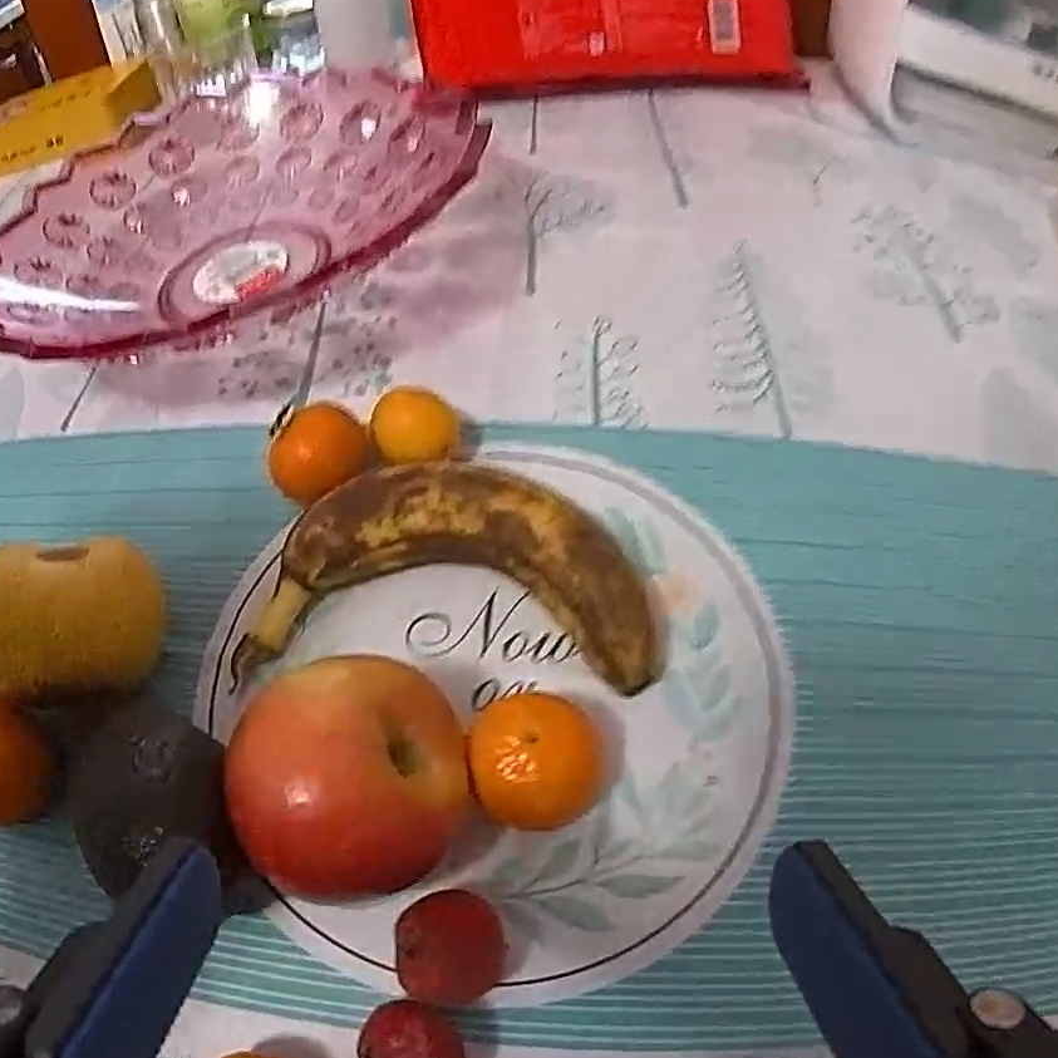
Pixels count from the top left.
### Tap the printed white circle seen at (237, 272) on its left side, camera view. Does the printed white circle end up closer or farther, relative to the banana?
Closer.

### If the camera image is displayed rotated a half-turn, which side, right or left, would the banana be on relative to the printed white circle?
Left.

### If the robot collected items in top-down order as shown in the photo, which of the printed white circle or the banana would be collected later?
The banana.

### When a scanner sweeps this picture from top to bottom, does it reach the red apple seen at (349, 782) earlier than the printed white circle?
No.

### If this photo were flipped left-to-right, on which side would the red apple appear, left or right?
Right.

